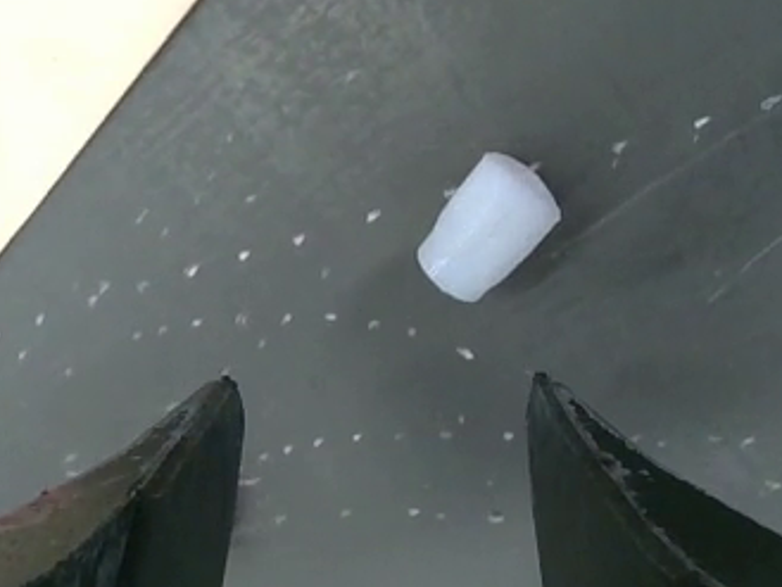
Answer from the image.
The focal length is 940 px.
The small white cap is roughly 1.5 cm across.
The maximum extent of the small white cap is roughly 2.4 cm.
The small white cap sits 14.9 cm from the camera.
